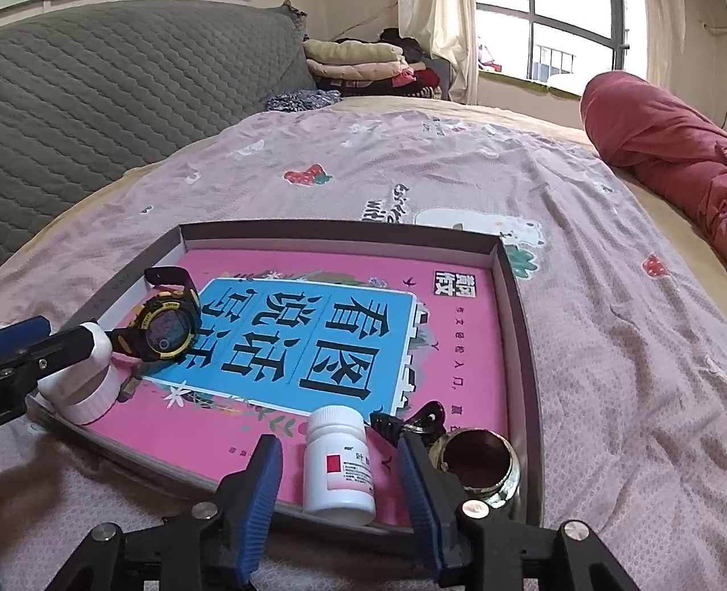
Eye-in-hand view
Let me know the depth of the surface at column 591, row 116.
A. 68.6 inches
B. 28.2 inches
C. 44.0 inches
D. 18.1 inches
B. 28.2 inches
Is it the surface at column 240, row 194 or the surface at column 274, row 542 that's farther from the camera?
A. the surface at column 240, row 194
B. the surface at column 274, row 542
A. the surface at column 240, row 194
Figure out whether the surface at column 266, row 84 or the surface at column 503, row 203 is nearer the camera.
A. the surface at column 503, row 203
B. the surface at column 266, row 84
A. the surface at column 503, row 203
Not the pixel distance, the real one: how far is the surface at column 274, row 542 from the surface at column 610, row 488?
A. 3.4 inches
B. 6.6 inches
B. 6.6 inches
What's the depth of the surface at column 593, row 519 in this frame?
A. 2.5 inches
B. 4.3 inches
B. 4.3 inches
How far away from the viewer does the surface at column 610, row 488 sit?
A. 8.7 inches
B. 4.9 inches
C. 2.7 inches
B. 4.9 inches
